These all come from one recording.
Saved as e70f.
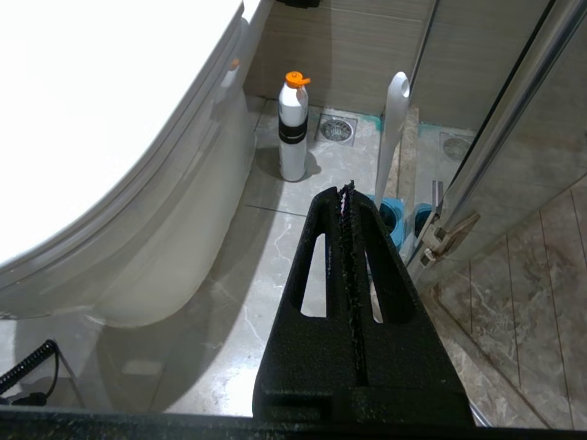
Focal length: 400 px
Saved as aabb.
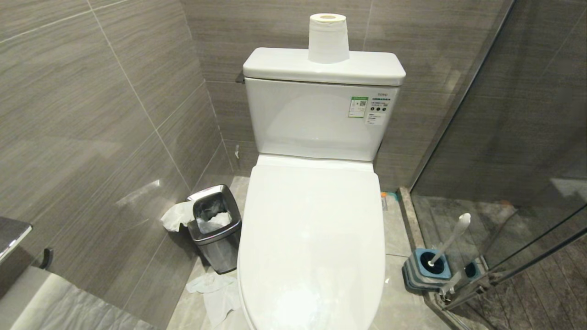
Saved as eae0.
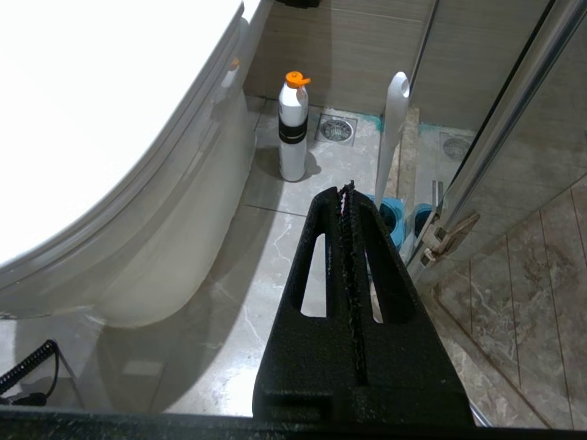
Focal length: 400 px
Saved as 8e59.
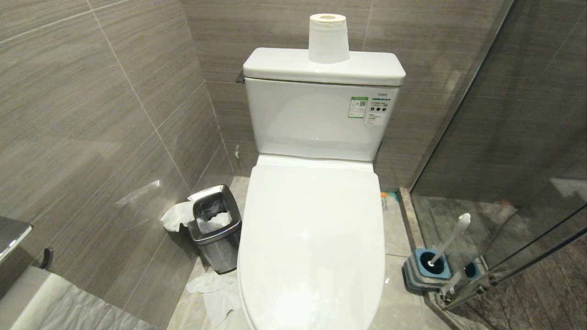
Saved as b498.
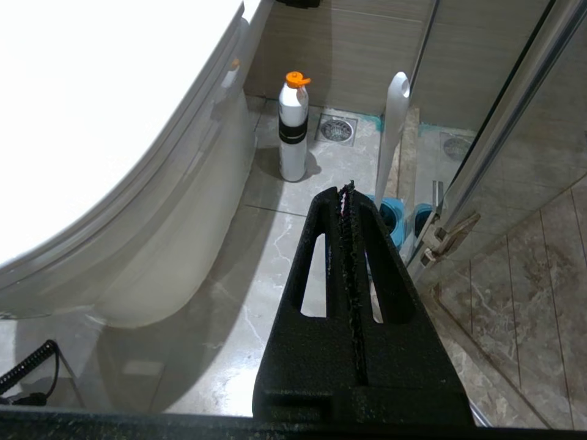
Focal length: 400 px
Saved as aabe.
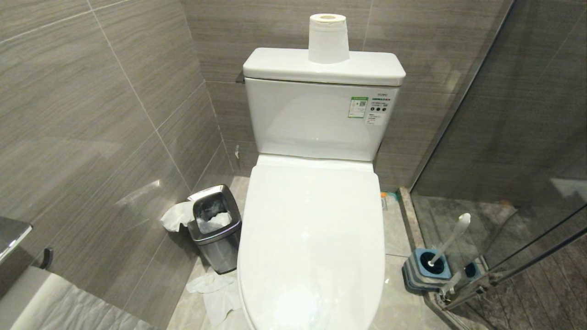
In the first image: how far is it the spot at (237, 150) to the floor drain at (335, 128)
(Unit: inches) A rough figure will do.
Straight line: 12 in.

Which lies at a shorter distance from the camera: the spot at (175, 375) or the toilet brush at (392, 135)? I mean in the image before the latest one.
It looks like the toilet brush at (392, 135) is nearer.

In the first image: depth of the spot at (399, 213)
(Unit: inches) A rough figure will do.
26 in or so.

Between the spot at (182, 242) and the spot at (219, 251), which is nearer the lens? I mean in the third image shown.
The closer one is the spot at (182, 242).

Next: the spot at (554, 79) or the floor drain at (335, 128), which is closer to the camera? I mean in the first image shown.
The spot at (554, 79) is closer to the camera.

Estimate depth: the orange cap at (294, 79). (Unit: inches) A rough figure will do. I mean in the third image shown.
28 in.

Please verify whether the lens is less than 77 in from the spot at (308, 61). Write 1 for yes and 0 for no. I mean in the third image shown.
1

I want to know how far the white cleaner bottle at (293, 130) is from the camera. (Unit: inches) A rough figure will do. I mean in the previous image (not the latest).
31 in, roughly.

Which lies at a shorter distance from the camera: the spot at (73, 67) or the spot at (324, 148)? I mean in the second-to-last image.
the spot at (73, 67)

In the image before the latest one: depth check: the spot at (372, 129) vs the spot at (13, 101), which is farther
The spot at (372, 129) is further away.

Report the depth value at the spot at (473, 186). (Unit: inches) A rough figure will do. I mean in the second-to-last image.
Maybe 15 in.

